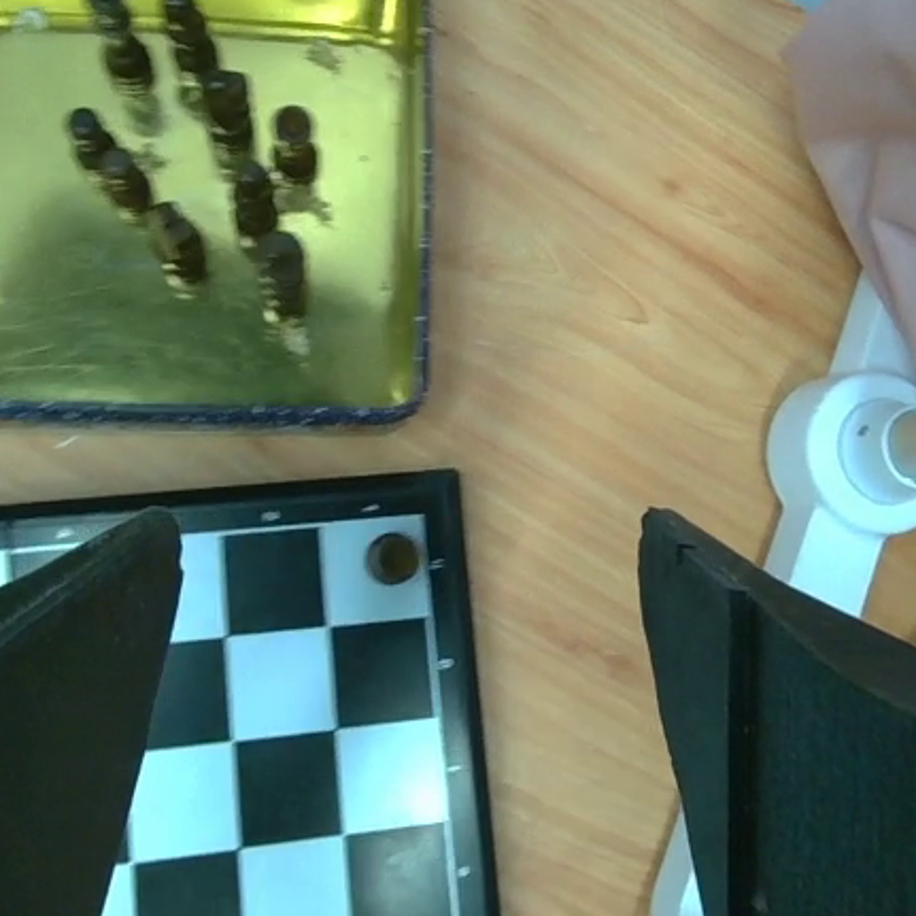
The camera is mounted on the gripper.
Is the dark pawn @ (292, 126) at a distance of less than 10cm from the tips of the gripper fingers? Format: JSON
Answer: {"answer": false}
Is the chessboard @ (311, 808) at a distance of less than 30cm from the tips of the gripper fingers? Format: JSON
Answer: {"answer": true}
